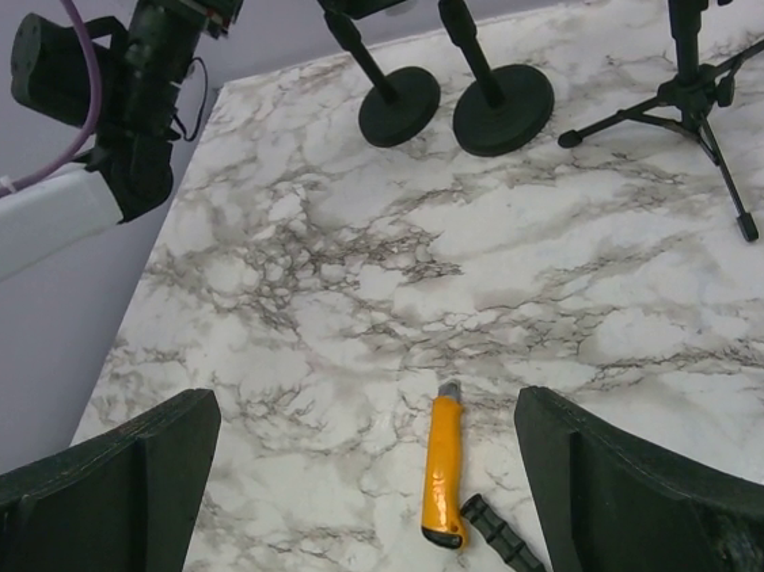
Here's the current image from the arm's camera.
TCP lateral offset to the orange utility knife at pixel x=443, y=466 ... right by 5.4 centimeters
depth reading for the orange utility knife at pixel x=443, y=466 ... 44.8 centimeters
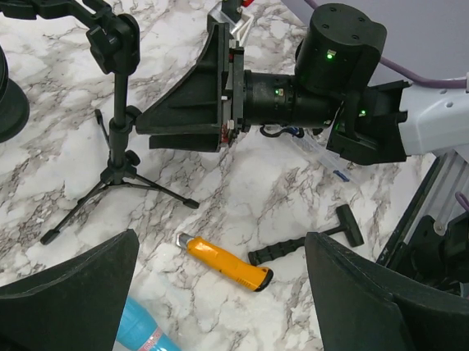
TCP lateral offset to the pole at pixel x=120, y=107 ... left by 9.3 centimeters
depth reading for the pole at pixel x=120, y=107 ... 27.3 centimeters
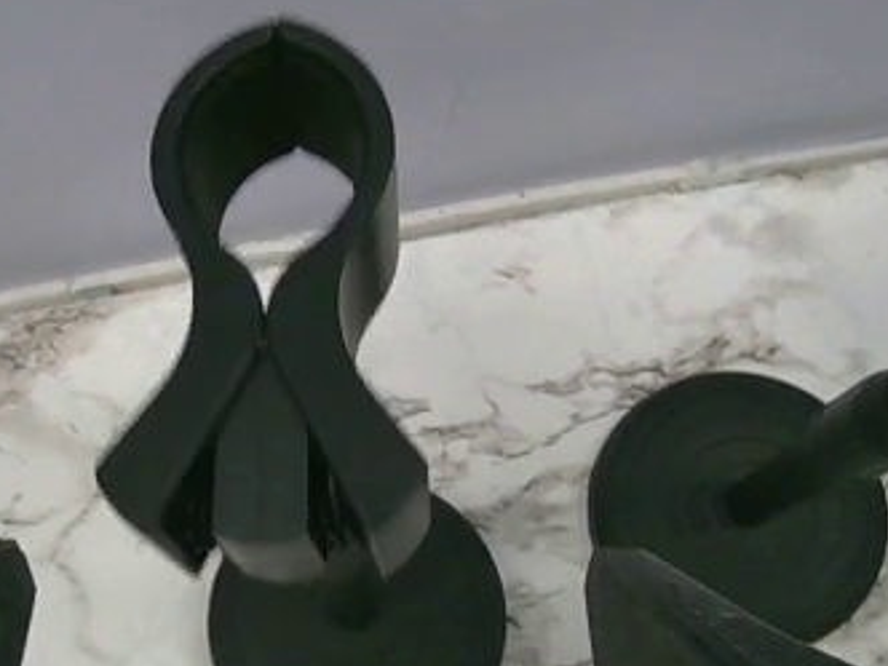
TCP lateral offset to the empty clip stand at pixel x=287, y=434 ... left by 0.6 centimeters
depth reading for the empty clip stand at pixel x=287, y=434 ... 17.4 centimeters
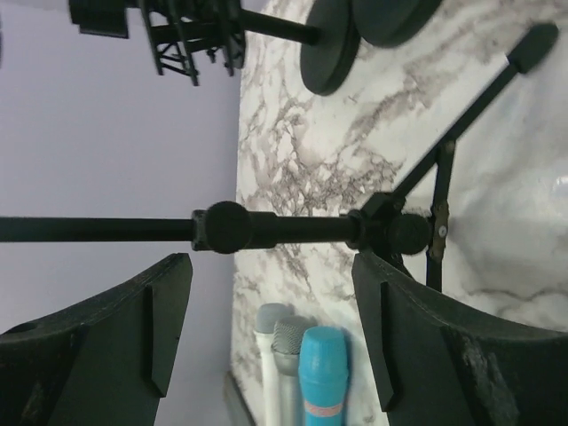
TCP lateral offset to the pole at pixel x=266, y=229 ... left by 0.3 centimeters
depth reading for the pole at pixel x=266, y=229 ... 16.0 centimeters
